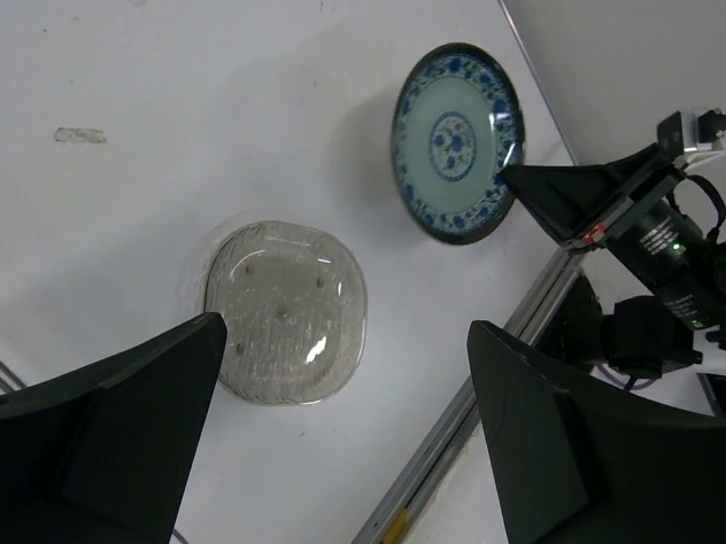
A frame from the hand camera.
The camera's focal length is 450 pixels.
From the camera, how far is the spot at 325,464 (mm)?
~382 mm.
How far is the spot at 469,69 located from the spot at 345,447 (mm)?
~334 mm.
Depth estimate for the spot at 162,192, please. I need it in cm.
~32.8 cm.
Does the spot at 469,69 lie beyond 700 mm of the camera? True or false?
False.
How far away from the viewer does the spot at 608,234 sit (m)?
~0.344 m.
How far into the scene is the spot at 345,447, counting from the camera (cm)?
~39.5 cm.
